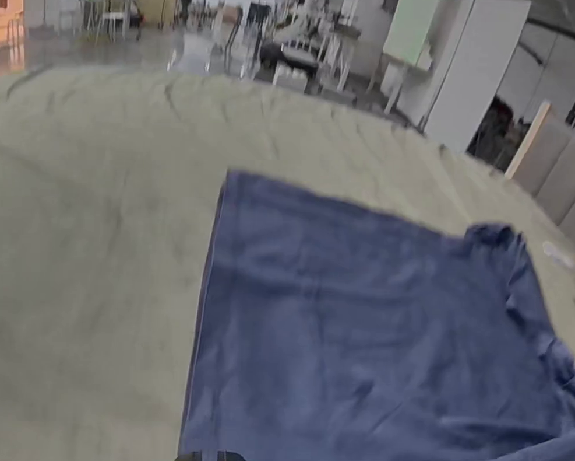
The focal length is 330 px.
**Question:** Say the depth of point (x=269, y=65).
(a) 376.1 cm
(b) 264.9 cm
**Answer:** (a) 376.1 cm

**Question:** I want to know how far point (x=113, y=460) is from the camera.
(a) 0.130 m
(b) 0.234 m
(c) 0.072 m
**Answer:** (a) 0.130 m

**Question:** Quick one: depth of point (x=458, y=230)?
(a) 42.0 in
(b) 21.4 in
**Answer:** (b) 21.4 in

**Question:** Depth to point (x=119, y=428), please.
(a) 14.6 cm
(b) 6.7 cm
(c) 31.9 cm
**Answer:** (a) 14.6 cm

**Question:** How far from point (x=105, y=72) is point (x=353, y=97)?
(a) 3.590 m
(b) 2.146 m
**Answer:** (a) 3.590 m

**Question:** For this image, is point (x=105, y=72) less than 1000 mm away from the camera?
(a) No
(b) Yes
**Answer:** (b) Yes

